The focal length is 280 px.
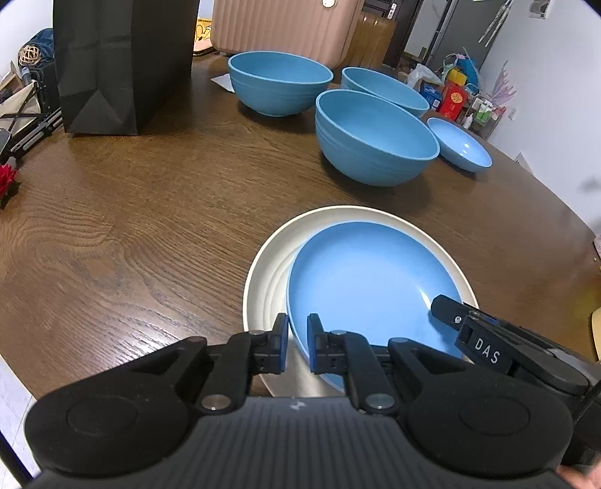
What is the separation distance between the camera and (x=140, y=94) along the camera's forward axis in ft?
0.873

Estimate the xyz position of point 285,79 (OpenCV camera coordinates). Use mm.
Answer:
(-24, -281, 402)

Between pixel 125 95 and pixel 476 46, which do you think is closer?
pixel 125 95

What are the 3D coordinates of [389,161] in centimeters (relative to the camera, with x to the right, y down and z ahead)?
(8.5, -8.5, 24.8)

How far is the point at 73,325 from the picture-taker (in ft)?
0.522

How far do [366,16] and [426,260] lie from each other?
2.610ft

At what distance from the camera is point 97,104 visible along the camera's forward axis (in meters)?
0.253

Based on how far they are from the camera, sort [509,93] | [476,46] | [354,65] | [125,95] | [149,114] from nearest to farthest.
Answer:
[125,95], [149,114], [354,65], [509,93], [476,46]

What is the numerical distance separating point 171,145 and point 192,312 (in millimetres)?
216

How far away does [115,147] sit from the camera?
0.915 feet

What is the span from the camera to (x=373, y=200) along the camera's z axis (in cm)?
31.0

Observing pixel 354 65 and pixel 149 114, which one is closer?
pixel 149 114

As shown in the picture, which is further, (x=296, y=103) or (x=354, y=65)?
(x=354, y=65)

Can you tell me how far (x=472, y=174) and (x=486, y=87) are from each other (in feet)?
7.567

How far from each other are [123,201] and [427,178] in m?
0.391

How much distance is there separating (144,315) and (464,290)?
272 mm

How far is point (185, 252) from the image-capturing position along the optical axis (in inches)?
8.69

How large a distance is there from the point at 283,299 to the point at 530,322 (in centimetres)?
31.3

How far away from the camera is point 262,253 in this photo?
0.202 metres

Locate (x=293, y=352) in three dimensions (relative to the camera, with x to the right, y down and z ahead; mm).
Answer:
(-4, 66, 176)

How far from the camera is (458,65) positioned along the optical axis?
1887 mm

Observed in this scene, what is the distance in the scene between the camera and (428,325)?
0.199 m

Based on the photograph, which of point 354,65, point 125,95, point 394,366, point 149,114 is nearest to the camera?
point 394,366
